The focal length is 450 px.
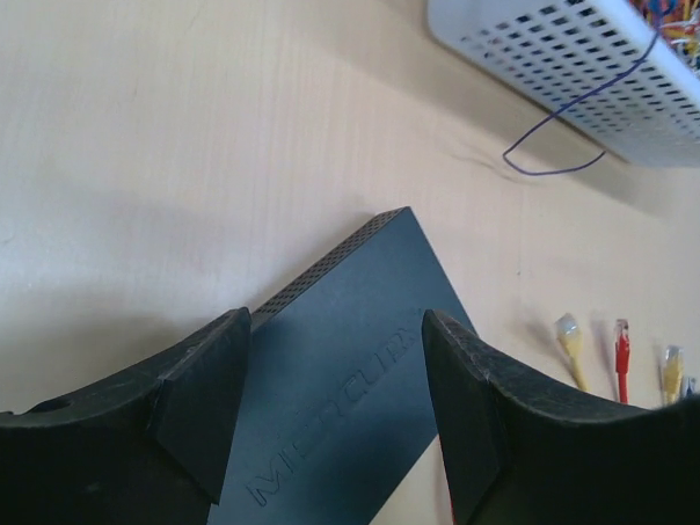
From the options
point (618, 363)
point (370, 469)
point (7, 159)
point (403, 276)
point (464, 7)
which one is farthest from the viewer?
point (618, 363)

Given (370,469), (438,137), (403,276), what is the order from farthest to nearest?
1. (438,137)
2. (403,276)
3. (370,469)

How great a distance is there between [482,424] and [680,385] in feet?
1.520

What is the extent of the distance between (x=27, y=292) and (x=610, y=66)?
295mm

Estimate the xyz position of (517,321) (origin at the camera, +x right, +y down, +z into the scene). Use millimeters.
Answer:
(111, 39, 298)

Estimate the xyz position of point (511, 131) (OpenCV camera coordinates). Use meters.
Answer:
(0.112, -0.091, 0.313)

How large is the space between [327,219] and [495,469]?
16.0 centimetres

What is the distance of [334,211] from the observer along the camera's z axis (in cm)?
22.4

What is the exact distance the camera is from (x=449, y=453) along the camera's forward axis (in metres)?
0.115

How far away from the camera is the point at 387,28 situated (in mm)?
256

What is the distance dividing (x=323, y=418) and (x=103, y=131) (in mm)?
139

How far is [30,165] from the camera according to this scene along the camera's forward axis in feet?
0.508

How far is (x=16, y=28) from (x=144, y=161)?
0.058 meters

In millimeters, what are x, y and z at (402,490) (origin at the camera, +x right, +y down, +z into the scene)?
(27, 118, 231)

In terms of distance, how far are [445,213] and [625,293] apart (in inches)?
8.78

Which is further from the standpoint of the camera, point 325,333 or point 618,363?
point 618,363

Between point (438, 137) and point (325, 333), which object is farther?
point (438, 137)

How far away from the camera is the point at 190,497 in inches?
3.85

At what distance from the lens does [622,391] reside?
1.180ft

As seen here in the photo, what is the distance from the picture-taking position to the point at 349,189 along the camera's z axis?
0.230 m

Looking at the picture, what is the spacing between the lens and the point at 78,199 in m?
0.162

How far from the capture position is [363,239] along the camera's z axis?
0.207 metres

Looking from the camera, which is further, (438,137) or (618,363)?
(618,363)
